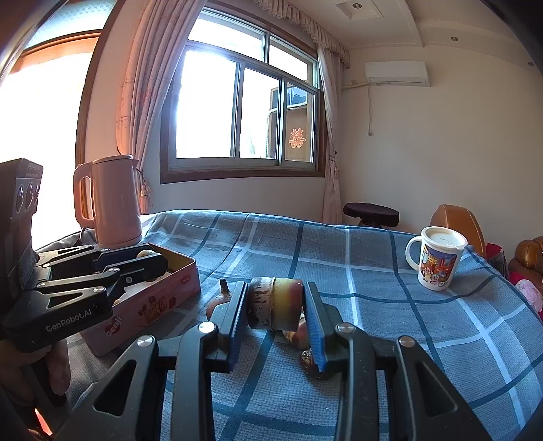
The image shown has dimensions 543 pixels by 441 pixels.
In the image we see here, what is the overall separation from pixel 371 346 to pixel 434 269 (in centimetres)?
32.6

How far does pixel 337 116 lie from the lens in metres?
2.074

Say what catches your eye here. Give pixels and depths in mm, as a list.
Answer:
- pink kettle [108, 200]: 382 mm
- lidded cartoon mug [437, 257]: 269 mm
- cylindrical fruit chunk [274, 303]: 108 mm

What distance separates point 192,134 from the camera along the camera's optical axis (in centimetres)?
124.9

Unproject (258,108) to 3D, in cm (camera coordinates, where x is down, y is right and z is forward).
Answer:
(-109.7, -13.6, 159.3)

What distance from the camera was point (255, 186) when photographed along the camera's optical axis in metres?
1.665

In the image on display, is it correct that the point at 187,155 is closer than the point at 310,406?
No

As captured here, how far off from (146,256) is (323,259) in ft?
1.079

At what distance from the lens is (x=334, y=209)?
7.825 ft

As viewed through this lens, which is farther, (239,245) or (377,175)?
(377,175)

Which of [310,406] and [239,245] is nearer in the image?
[310,406]

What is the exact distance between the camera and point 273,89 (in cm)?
163.9

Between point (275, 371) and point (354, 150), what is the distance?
2609mm

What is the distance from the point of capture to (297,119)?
2015mm

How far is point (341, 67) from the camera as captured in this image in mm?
1932

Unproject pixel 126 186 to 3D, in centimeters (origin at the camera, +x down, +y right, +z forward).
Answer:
(-11.5, -36.3, 40.9)

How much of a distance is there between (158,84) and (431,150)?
2479 millimetres

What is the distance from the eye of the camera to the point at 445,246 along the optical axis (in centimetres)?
25.4
